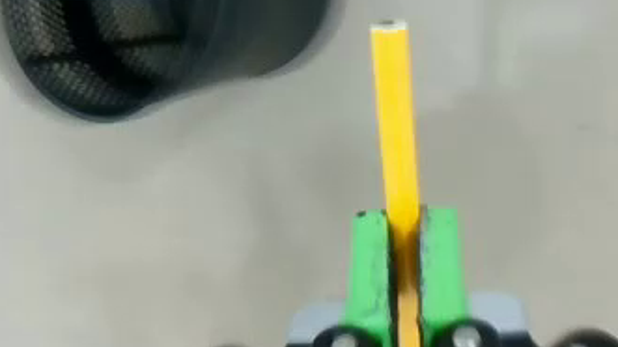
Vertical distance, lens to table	9.4 in.
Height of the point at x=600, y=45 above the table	0.0 in.
